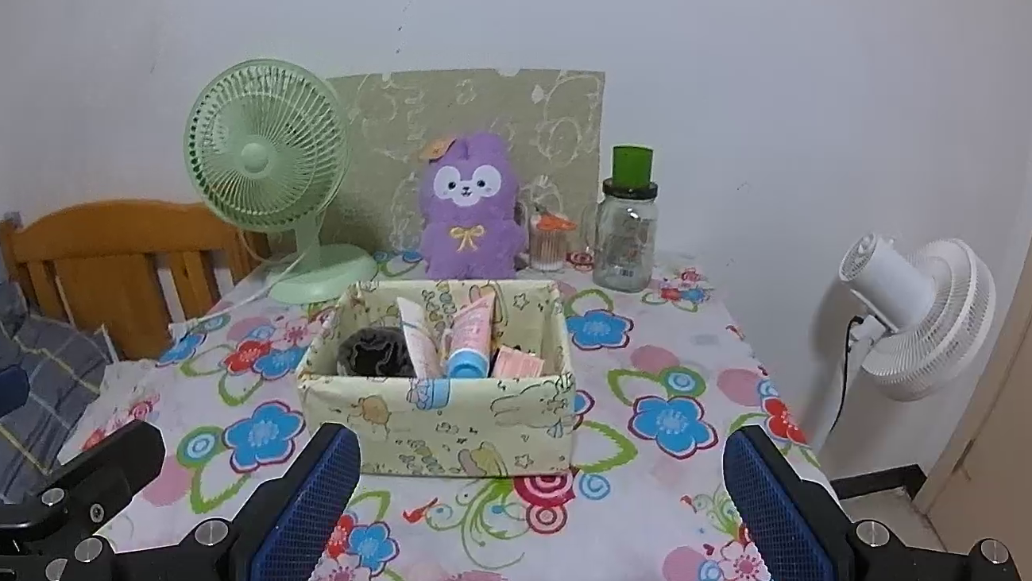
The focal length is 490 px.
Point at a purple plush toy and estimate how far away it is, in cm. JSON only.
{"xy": [471, 237], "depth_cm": 62.8}
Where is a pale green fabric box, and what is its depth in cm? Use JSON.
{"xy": [418, 427], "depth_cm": 32.1}
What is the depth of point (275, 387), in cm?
44.8
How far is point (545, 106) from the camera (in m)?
0.68
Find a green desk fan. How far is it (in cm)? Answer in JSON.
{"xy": [268, 151], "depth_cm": 47.6}
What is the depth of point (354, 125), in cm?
68.5
